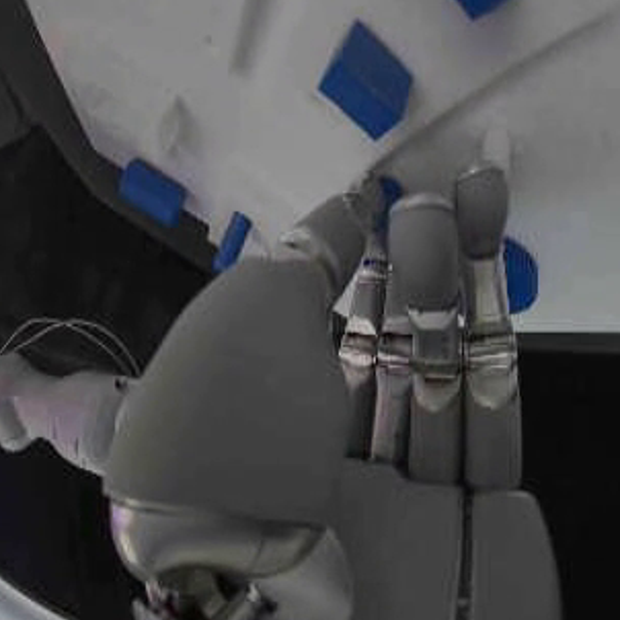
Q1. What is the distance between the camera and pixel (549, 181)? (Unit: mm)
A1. 69 millimeters.

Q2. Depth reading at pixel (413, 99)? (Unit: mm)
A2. 69 millimeters.

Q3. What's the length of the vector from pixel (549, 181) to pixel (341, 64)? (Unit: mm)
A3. 75 millimeters.

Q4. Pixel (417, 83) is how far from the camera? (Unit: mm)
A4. 64 millimeters.

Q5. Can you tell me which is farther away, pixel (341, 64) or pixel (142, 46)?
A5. Pixel (142, 46).

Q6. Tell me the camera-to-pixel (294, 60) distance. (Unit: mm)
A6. 77 millimeters.

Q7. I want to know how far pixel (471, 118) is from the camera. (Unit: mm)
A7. 68 millimeters.

